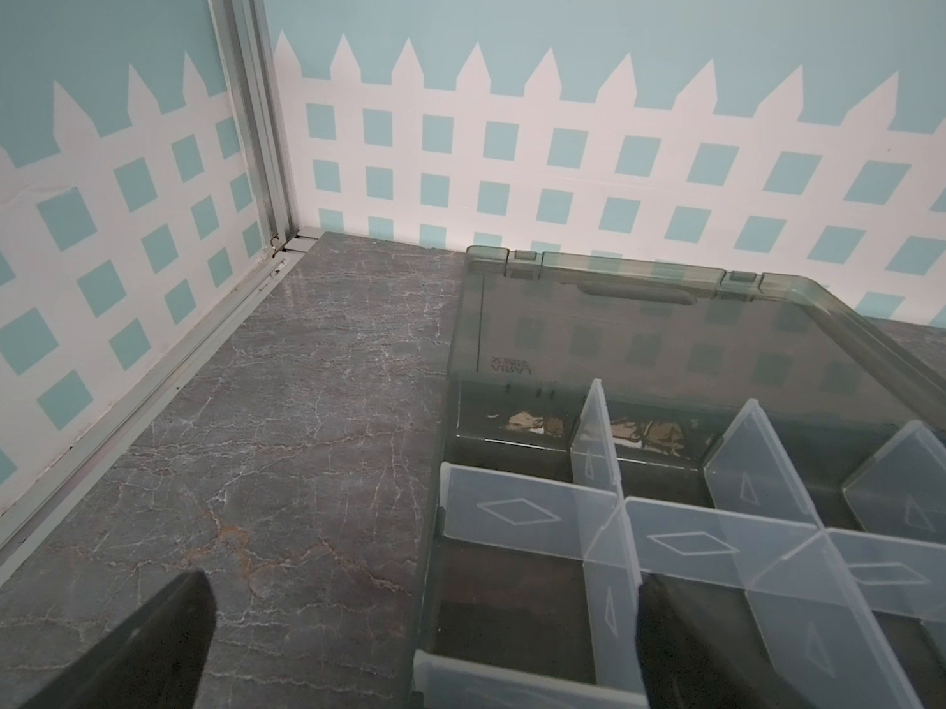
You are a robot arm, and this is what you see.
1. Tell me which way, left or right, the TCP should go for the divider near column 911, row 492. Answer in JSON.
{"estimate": "right"}
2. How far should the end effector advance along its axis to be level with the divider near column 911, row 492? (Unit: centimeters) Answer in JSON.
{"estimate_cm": 8.8}
